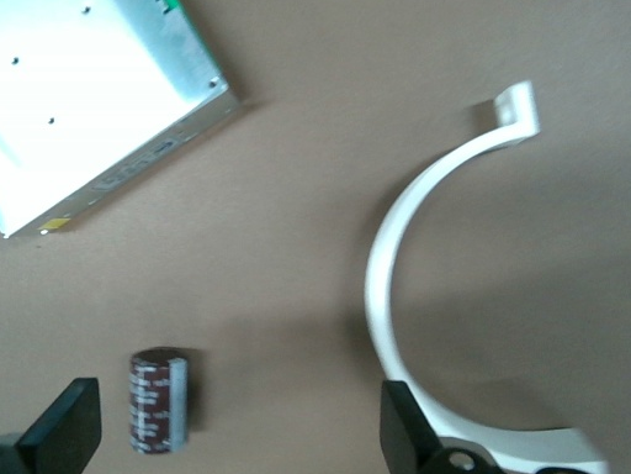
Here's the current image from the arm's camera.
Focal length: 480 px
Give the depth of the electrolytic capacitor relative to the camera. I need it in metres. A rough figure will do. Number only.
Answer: 0.23
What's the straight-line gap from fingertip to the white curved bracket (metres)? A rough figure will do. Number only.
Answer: 0.15
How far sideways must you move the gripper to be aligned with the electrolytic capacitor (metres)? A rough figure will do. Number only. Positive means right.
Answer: -0.04
